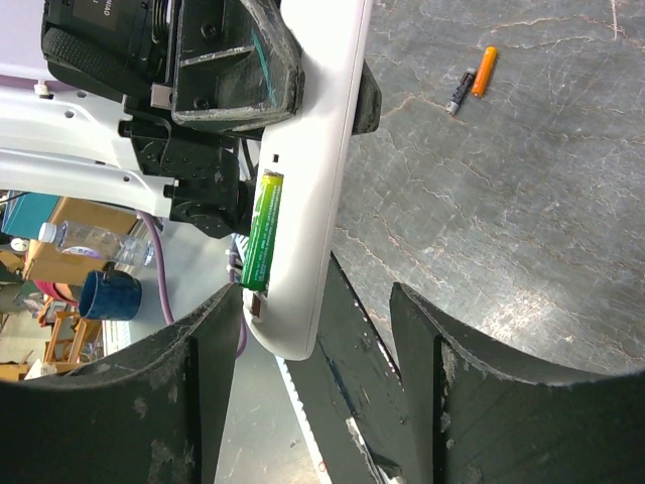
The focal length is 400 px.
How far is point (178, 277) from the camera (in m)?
0.671
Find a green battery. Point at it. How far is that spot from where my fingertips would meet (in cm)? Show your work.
Where the fingertips would meet: pixel (314, 291), depth ≈ 14.9 cm
Green battery: pixel (260, 230), depth ≈ 14.3 cm
Ahead = object depth - fingertip depth = 14.3 - 14.9 = -0.6 cm
Right of the fingertips ≈ -2.0 cm
Down from the fingertips ≈ -2.3 cm
Straight-line distance = √(ahead² + right² + down²) = √((-0.6)² + (-2.0)² + (-2.3)²) = 3.1 cm
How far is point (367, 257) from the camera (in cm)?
39.6
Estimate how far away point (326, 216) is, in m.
0.129
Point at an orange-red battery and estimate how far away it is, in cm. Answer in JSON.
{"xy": [485, 71], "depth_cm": 34.3}
